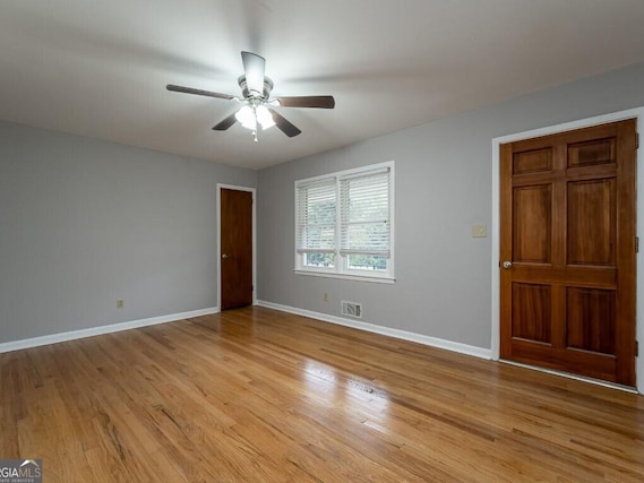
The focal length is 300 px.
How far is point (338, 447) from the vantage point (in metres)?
1.76

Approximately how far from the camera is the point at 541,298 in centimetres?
273

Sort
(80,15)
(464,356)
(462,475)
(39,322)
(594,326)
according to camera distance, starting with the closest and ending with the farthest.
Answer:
(462,475)
(80,15)
(594,326)
(464,356)
(39,322)

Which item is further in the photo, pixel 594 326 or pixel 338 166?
pixel 338 166

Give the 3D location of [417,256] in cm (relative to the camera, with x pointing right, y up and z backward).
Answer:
(113, -17, -355)

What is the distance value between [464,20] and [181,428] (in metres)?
3.11

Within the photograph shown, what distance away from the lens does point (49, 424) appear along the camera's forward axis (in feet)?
6.72

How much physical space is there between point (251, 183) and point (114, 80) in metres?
3.12

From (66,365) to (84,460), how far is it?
177 cm

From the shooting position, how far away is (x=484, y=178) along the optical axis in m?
3.03

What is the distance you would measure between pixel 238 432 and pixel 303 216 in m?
3.51

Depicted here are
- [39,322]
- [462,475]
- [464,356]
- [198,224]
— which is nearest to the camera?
[462,475]

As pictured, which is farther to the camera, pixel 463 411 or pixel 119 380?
pixel 119 380

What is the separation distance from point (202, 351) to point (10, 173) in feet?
9.55

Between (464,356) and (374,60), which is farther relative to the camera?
(464,356)

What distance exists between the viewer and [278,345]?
138 inches

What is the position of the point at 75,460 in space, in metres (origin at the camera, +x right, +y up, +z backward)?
(-1.34, -1.19, -1.70)

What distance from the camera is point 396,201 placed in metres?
3.73

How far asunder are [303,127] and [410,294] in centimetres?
236

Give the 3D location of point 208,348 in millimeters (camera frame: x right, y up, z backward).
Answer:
(-1254, -1198, -3436)

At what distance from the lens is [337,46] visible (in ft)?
6.94

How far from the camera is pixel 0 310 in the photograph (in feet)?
11.3

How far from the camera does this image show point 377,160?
3.91 meters
